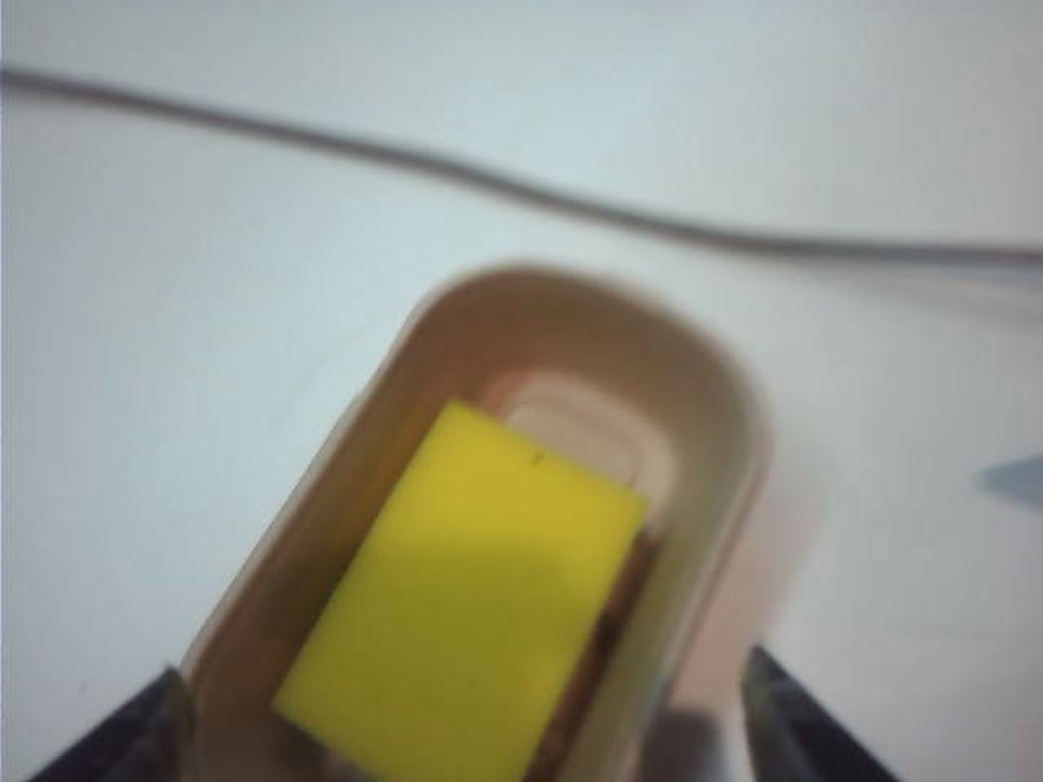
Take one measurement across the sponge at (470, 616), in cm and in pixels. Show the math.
True span: about 6.9 cm
Edge pixels: (355, 557), (571, 669)
Span in the image = sqrt((571 - 355)^2 + (669 - 557)^2) = 243 px
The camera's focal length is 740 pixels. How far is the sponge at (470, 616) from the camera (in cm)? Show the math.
Depth = focal length * true span / span in the image = 740 * 6.9 / 243 = 21.0 cm
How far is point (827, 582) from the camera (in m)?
0.238
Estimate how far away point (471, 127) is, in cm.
31.2
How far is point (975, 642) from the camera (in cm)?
23.0
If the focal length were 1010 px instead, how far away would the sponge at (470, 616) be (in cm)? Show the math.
Depth = focal length * true span / span in the image = 1010 * 6.9 / 243 = 28.7 cm
